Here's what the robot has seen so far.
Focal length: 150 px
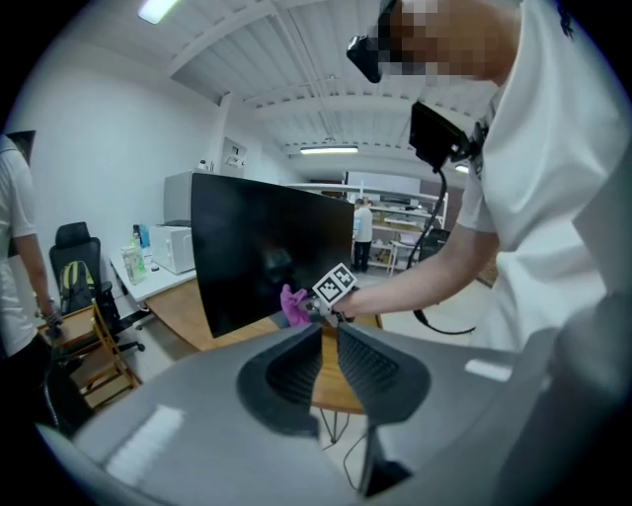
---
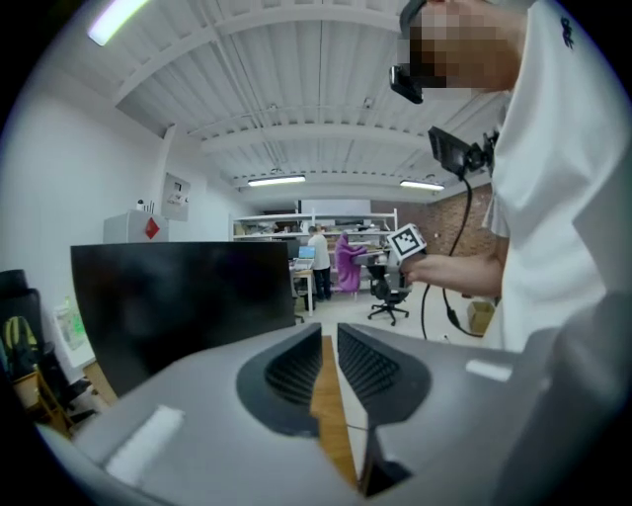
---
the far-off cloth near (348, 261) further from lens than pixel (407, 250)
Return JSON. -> {"value": true}
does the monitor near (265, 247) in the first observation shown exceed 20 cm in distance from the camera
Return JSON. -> {"value": true}
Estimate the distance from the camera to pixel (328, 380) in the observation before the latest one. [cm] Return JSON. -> {"value_cm": 27.6}
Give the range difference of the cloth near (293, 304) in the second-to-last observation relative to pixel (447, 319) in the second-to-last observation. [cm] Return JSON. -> {"value_cm": -101.3}
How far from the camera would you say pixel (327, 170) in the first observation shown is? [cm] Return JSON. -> {"value_cm": 349.9}
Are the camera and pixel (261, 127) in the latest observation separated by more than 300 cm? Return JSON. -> {"value": false}
